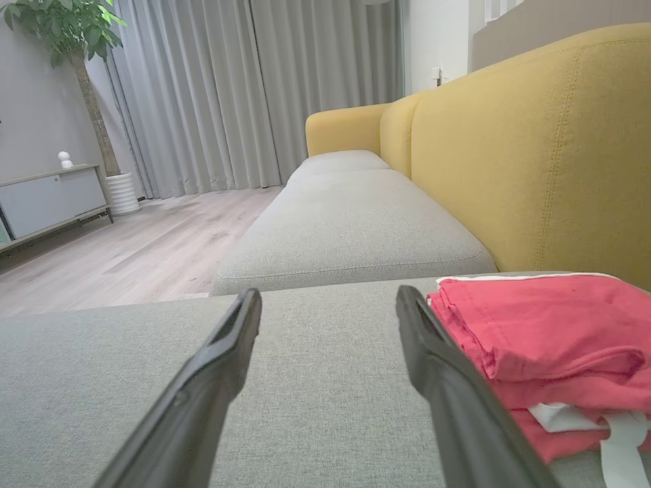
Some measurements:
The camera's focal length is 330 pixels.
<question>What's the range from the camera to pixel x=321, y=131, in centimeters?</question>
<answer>275.3 cm</answer>
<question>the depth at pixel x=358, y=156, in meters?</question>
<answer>2.159 m</answer>
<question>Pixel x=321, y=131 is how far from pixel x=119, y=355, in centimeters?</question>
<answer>263.1 cm</answer>
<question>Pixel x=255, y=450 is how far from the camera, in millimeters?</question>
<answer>210 mm</answer>
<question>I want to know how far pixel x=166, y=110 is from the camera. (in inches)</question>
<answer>138.5 in</answer>
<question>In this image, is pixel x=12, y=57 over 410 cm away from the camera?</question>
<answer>no</answer>
